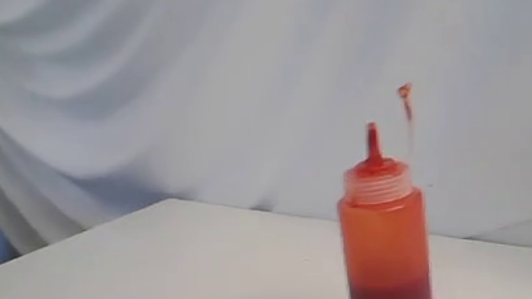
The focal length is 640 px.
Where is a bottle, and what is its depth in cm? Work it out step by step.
Pixel: (388, 272)
Endpoints: (343, 254), (428, 243)
Span in the image = √((428 - 343)² + (254 - 243)²) = 86 px
True span ≈ 6.7 cm
Depth = focal length × true span / span in the image = 640 × 6.7 / 86 = 49.9 cm
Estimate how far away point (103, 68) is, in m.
1.057
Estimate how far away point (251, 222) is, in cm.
96.4
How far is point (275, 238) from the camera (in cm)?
88.7
